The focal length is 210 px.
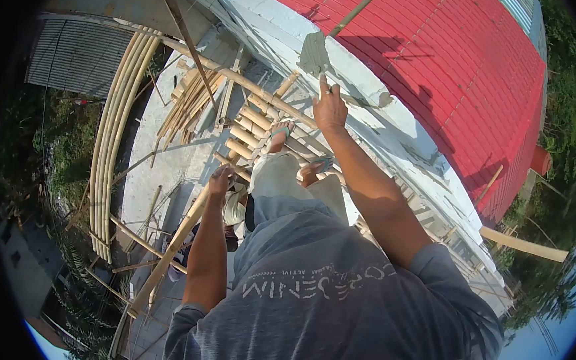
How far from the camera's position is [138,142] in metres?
2.702

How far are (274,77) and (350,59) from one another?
2.164m

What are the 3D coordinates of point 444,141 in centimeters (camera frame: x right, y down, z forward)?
(204.9, -51.9, 207.3)

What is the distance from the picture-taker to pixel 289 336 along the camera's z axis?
0.505 ft

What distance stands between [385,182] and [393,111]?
380 millimetres

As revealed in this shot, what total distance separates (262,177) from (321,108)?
340 millimetres

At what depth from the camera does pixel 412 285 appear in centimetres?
18.2

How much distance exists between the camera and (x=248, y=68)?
2.418 meters

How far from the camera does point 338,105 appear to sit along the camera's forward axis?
471 mm

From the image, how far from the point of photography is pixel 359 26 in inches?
72.23

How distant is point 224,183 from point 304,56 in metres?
0.446

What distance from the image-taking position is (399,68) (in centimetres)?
190.1

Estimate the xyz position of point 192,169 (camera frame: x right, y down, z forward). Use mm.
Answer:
(-1495, -169, 2945)

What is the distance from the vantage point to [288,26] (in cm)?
47.3

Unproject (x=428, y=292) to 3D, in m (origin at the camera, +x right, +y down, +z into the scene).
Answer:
(0.155, 0.129, 0.164)

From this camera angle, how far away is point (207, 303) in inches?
9.64

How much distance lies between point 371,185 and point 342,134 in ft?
0.501
